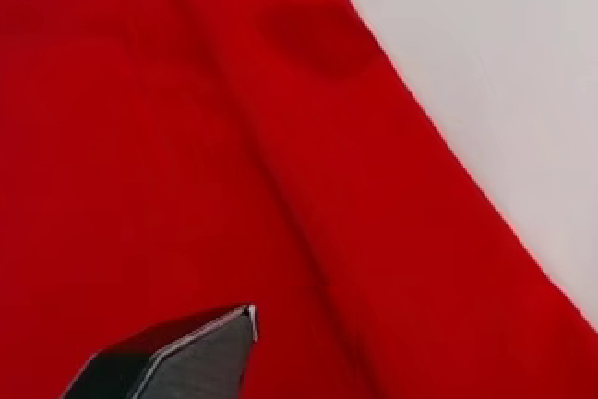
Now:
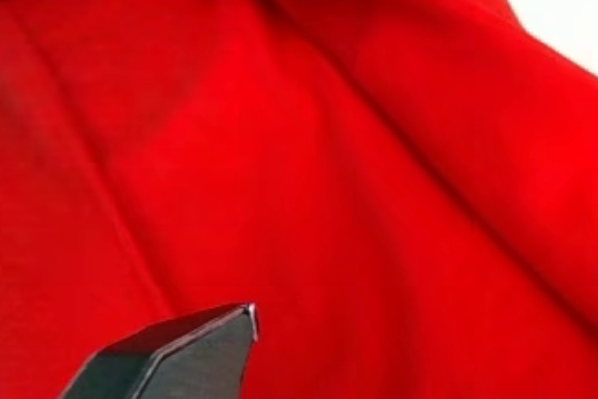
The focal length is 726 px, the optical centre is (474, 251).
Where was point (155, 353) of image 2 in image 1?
on the gripper
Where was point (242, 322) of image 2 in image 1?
on the gripper
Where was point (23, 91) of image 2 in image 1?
out of view
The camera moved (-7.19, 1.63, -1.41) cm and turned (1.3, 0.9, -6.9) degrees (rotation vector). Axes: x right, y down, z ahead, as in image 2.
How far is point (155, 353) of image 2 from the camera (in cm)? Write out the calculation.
In image 1: it moves with the camera, so can't triangulate
Estimated depth: about 7.3 cm
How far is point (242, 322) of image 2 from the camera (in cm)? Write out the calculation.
In image 1: it moves with the camera, so can't triangulate
Estimated depth: about 9.9 cm
